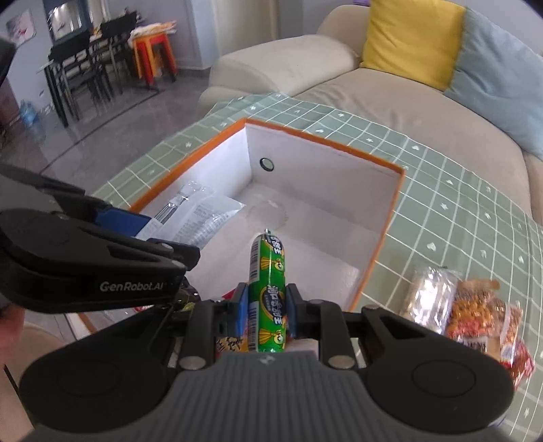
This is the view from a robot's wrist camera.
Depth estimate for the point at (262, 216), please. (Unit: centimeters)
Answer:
35.9 cm
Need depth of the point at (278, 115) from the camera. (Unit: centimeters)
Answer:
54.8 cm
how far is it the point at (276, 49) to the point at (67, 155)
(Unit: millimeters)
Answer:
1750 mm
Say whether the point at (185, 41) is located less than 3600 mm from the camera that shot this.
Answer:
yep
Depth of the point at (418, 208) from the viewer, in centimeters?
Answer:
35.6 cm
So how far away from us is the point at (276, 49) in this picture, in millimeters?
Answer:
722 mm
